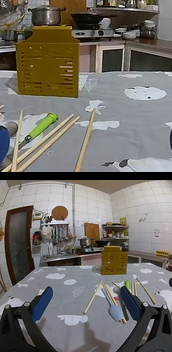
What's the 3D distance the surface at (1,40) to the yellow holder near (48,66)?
approximately 1.33 meters

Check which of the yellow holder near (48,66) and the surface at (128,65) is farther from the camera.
the surface at (128,65)

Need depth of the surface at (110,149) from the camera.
approximately 0.28 meters

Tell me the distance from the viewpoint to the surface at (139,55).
approximately 1.64 meters

